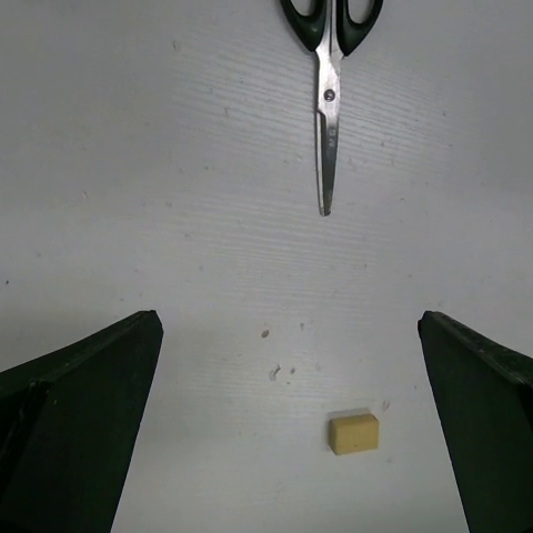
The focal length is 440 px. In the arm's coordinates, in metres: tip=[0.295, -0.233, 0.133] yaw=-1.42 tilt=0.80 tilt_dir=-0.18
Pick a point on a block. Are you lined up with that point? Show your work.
Block: at (352, 433)
Spot straight below the gripper: (234, 271)
Gap right in the image ≈ 0.076 m
Gap up in the image ≈ -0.116 m
Image right, in the arm's axes = (cos(yaw), sin(yaw)) = (cos(-1.42), sin(-1.42)) = (0.150, -0.989)
Image up, in the arm's axes = (-sin(yaw), cos(yaw)) = (0.989, 0.150)
Move = gap right × image right + gap up × image up = 0.076 × (0.150, -0.989) + (-0.116) × (0.989, 0.150) = (-0.103, -0.093) m
New position = tip + move = (0.295, -0.233) + (-0.103, -0.093) = (0.192, -0.326) m
Length of the move = √((-0.103)² + (-0.093)²) = 0.139 m
Lined up (within 0.02 m)? 0.139 ≥ 0.02, so no
